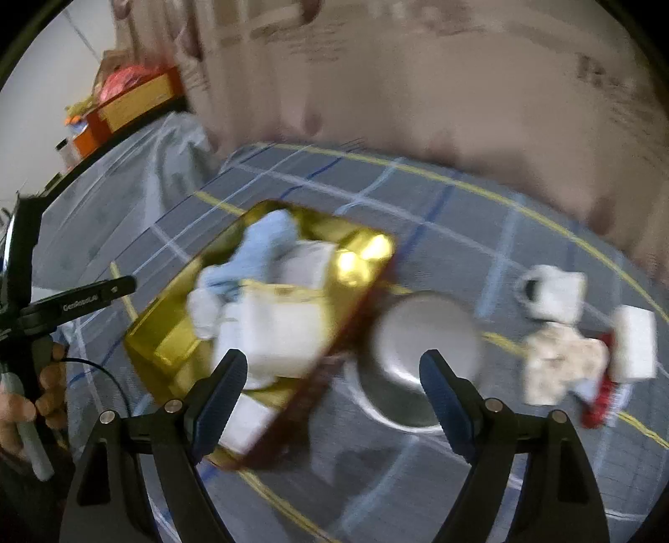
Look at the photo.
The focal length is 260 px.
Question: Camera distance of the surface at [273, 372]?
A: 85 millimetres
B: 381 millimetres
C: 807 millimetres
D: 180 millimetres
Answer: D

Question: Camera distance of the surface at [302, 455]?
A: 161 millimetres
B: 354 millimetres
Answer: A

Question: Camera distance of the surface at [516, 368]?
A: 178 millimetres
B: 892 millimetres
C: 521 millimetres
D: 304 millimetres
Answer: A

